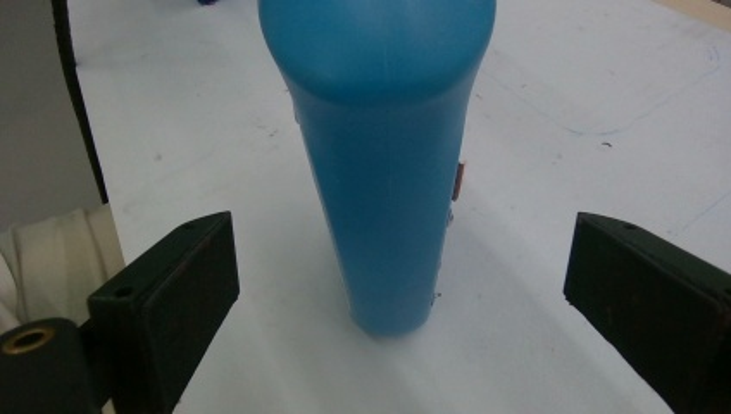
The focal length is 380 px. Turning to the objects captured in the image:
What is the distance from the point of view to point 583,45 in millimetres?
324

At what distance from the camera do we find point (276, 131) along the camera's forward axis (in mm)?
290

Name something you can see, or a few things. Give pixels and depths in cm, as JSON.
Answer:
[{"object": "blue bottle", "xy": [385, 173], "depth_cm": 9.1}]

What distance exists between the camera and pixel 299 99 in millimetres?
81

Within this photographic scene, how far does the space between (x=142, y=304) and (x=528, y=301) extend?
0.191 metres

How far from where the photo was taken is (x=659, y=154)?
25.0 centimetres

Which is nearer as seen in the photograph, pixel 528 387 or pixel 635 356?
pixel 635 356

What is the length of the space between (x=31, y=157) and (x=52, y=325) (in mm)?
1446

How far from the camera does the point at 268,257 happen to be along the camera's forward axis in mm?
228

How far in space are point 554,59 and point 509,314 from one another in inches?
9.16

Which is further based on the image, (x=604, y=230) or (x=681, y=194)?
(x=681, y=194)

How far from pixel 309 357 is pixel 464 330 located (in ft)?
0.269

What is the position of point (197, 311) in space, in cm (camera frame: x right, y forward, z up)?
(-3.4, 7.5, -2.1)

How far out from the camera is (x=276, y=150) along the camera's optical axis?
27.9cm

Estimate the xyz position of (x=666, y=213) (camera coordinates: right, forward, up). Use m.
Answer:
(0.182, 0.225, -0.004)

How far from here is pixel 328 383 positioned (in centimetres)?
18.6

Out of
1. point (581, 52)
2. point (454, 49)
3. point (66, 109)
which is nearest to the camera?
point (454, 49)

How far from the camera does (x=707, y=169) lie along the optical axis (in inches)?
9.46
